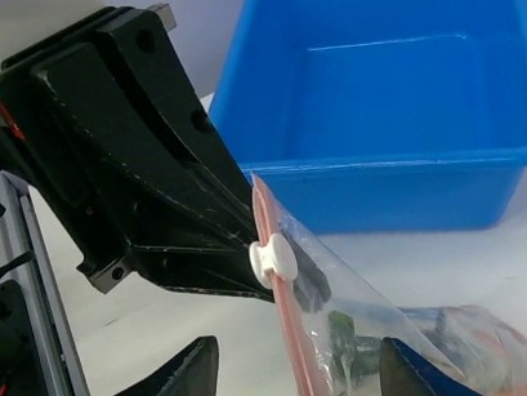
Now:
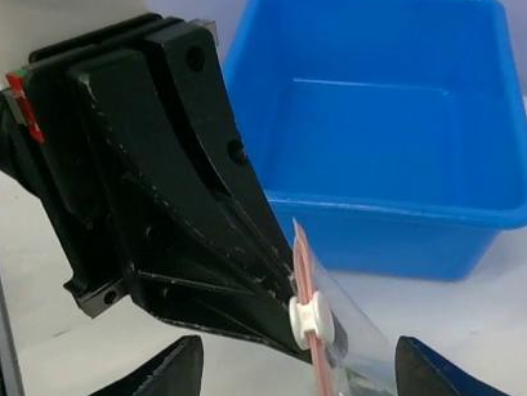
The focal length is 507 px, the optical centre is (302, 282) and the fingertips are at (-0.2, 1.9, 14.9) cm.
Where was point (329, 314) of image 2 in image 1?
[291, 254]
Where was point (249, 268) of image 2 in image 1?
[222, 226]
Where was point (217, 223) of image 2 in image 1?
[188, 189]
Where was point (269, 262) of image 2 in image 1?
[242, 218]
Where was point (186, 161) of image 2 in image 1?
[151, 134]
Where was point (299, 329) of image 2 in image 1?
[260, 269]
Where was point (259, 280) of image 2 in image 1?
[234, 236]
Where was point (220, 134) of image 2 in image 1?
[182, 107]
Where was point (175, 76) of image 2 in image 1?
[129, 60]
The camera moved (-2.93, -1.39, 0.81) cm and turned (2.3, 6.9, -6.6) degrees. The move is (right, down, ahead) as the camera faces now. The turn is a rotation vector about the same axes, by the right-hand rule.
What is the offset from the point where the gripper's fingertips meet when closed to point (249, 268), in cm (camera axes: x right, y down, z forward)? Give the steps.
Match in image 1: (222, 226)
Lens distortion: small
Corrected for the turn = (222, 226) rotated by (-2.3, -6.9, 6.6) degrees = (165, 233)
Shift in x = 165 - 249 = -84 px
Pixels from centre = 165 - 302 = -137 px
Depth = (focal length · move right - pixels from centre · move ahead) / shift = (507 · (-2.93) - (-137) · 0.81) / (-84) = (-1485.51 - (-110.97)) / (-84) = -1374.54 / (-84) = 16.4 cm
Right of the camera = (x - centre x) · depth / focal length = (249 - 302) · 16.4 / 507 = -1.7 cm
Down from the camera = (y - centre y) · depth / focal length = (268 - 282) · 16.4 / 507 = -0.5 cm
Offset = (right, down, depth) - fingertips = (-1.7, -0.5, 16.4) - (-0.2, 1.9, 14.9) = (-1.5, -2.4, 1.5) cm
Would closing now pinch that exact spot? no
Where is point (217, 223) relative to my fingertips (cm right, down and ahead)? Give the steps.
Match in image 1: (188, 189)
Lens distortion: small
Corrected for the turn = (188, 189) rotated by (-2.3, -6.9, 6.6) degrees = (134, 191)
Shift in x = 134 - 217 = -83 px
Pixels from centre = 134 - 302 = -168 px
Depth = (focal length · move right - pixels from centre · move ahead) / shift = (507 · (-2.93) - (-168) · 0.81) / (-83) = (-1485.51 - (-136.08)) / (-83) = -1349.43 / (-83) = 16.3 cm
Right of the camera = (x - centre x) · depth / focal length = (217 - 302) · 16.3 / 507 = -2.7 cm
Down from the camera = (y - centre y) · depth / focal length = (223 - 282) · 16.3 / 507 = -1.9 cm
Offset = (right, down, depth) - fingertips = (-2.7, -1.9, 16.3) - (-0.2, 1.9, 14.9) = (-2.5, -3.8, 1.4) cm
Would closing now pinch that exact spot? no
